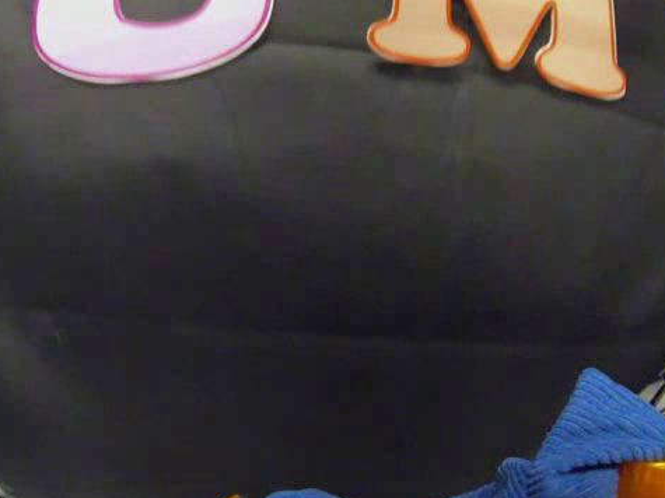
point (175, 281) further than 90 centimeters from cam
no
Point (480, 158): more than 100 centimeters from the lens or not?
no
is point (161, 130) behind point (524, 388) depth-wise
no
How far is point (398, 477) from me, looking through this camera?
approx. 63.3 centimeters
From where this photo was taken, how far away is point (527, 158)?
approx. 46.1 centimeters
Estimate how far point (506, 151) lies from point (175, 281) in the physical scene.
approx. 39.7 centimeters
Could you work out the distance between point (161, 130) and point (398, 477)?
approx. 66.0 centimeters
